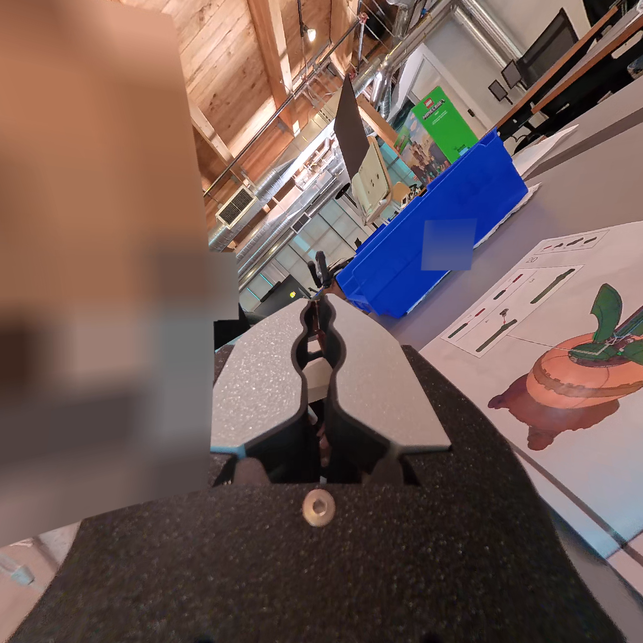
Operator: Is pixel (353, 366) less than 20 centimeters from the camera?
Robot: yes
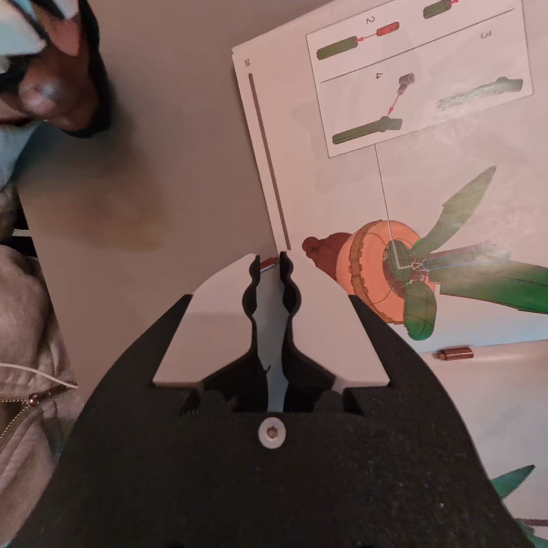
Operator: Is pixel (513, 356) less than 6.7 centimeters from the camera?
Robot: no
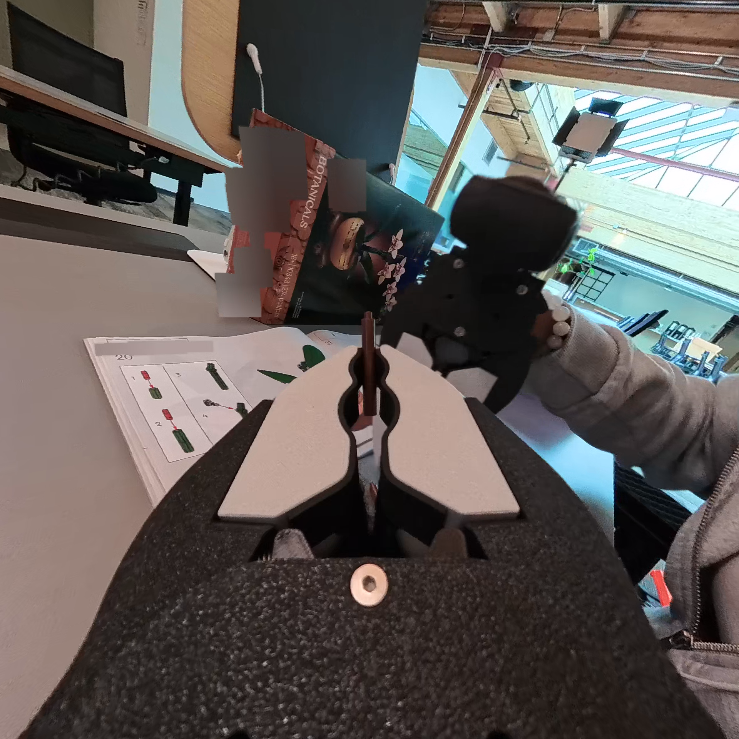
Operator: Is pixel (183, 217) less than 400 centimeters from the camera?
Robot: yes
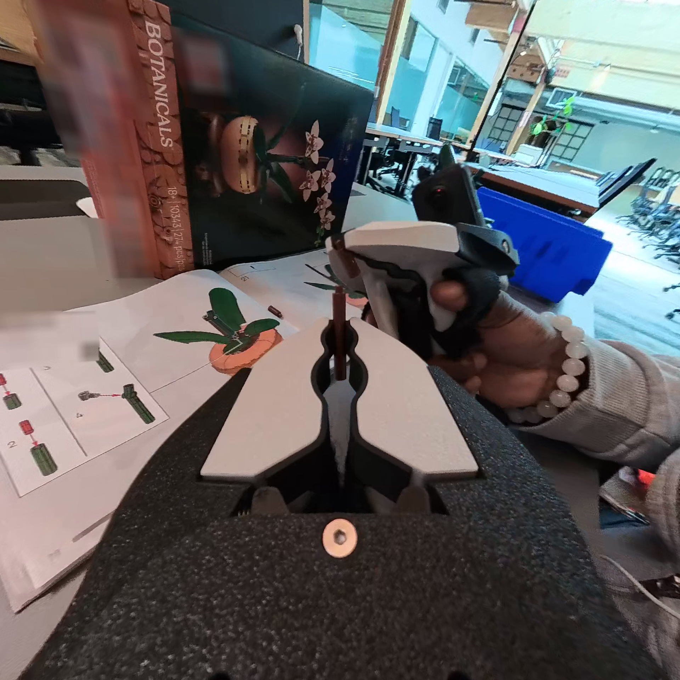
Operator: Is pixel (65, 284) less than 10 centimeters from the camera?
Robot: no
